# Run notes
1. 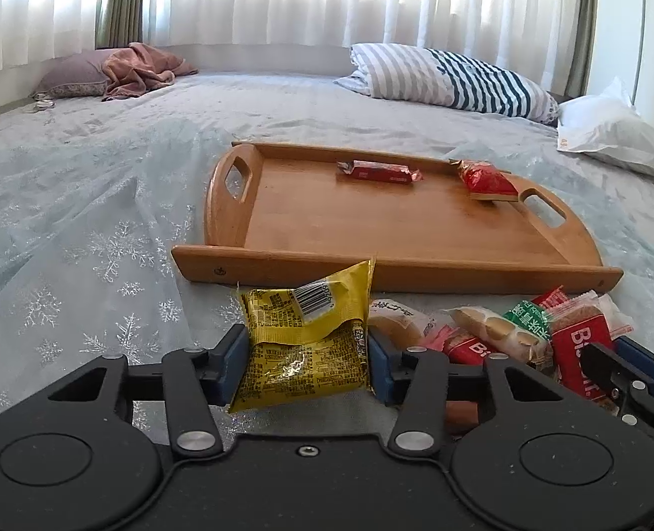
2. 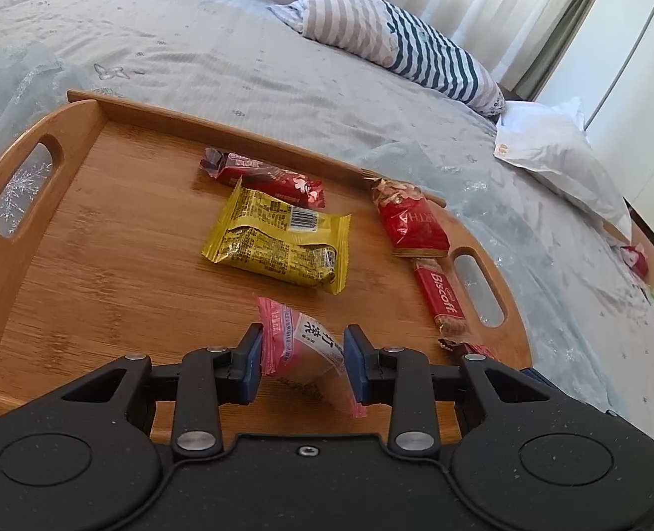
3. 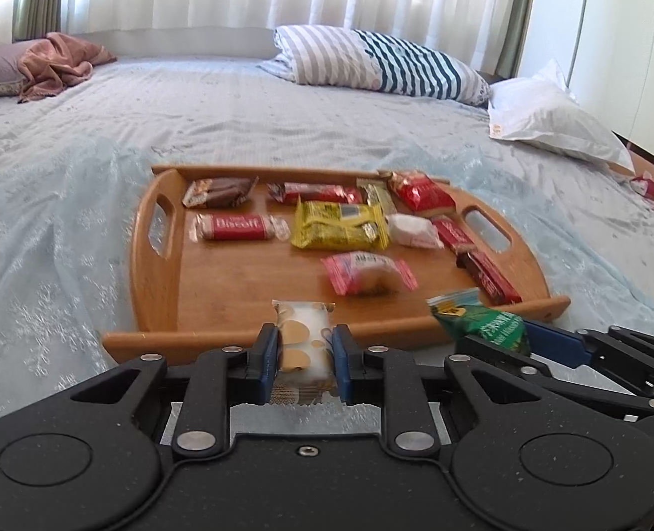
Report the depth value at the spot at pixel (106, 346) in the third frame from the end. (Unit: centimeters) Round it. 17 centimeters
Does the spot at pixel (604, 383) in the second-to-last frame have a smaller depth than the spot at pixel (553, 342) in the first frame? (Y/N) N
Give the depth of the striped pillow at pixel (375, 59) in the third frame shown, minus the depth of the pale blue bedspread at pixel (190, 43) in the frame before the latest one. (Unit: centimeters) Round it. 70 centimeters
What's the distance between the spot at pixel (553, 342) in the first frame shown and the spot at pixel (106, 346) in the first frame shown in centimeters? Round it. 25 centimeters
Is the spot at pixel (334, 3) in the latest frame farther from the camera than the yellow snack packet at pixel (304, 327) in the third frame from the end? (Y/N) Y
